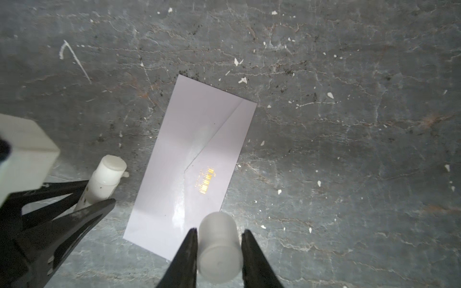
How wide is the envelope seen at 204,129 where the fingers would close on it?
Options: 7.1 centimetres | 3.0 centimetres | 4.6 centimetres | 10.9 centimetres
10.9 centimetres
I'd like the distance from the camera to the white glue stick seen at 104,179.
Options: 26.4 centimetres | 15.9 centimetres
15.9 centimetres
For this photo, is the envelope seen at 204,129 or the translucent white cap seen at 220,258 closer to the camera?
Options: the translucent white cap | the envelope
the translucent white cap
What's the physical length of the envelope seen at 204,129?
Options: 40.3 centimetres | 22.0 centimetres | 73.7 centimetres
22.0 centimetres
